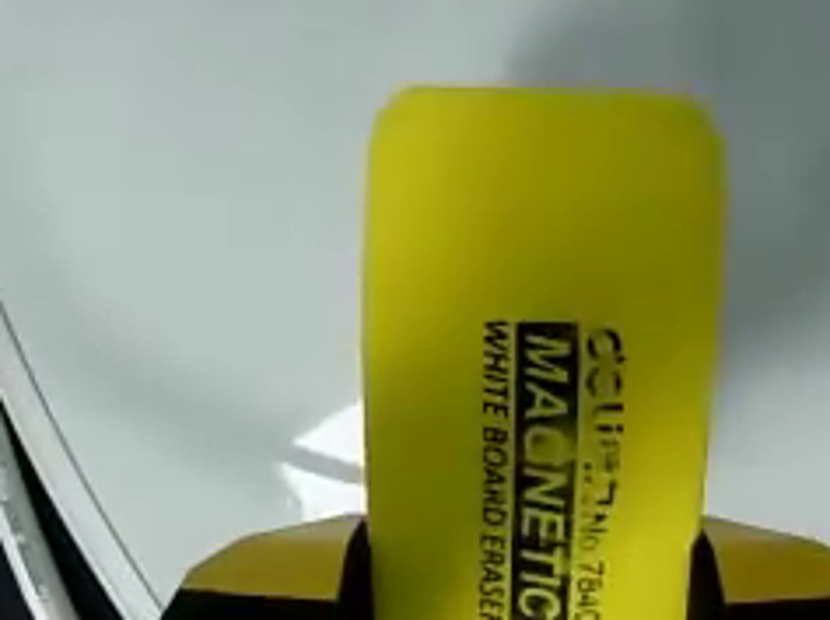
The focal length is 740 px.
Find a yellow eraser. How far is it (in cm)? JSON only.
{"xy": [537, 225], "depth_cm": 9.1}
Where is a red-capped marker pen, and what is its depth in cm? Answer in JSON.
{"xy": [33, 562], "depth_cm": 17.9}
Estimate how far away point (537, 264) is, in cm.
9.1
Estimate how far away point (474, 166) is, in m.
0.092
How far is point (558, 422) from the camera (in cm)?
9.0
